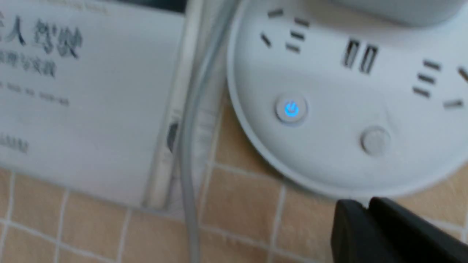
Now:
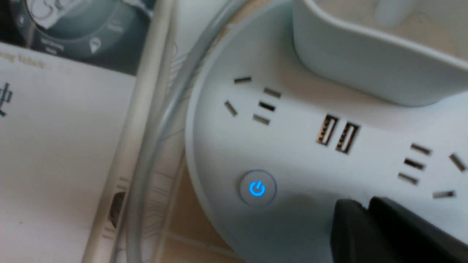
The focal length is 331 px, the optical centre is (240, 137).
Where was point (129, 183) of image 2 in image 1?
[181, 113]
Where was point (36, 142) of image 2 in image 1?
[103, 77]
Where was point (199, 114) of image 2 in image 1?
[238, 47]
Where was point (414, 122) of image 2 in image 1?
[426, 42]
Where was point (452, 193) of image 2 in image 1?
[461, 102]
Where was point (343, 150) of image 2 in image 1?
[365, 71]
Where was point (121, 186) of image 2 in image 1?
[175, 116]
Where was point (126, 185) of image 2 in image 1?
[179, 116]
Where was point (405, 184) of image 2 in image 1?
[418, 96]
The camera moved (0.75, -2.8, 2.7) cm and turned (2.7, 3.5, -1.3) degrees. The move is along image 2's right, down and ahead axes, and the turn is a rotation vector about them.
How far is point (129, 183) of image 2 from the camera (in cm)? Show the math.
Match in image 1: (181, 113)
Lens distortion: small
Corrected for the turn = (181, 113) rotated by (-2.7, -3.5, 1.3) degrees = (160, 127)
Shift in y = 127 - 183 = -56 px
Pixels from centre = 127 - 137 = -10 px
Depth = (focal length * move down - pixels from centre * move ahead) / shift = (331 * (-2.8) - (-10) * 2.7) / (-56) = (-926.8 - (-27)) / (-56) = -899.8 / (-56) = 16.1 cm
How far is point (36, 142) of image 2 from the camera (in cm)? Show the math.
Match in image 1: (103, 77)
Lens distortion: small
Corrected for the turn = (103, 77) rotated by (-2.7, -3.5, 1.3) degrees = (81, 88)
Shift in y = 88 - 142 = -54 px
Pixels from centre = 88 - 137 = -49 px
Depth = (focal length * move down - pixels from centre * move ahead) / shift = (331 * (-2.8) - (-49) * 2.7) / (-54) = (-926.8 - (-132.3)) / (-54) = -794.5 / (-54) = 14.7 cm
